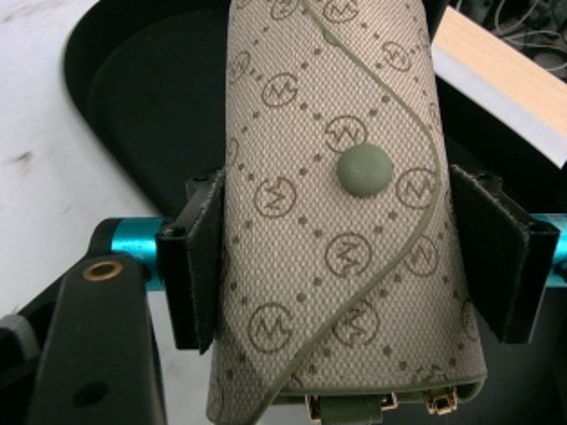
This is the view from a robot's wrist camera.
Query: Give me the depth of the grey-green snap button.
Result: Approximately 3 inches.
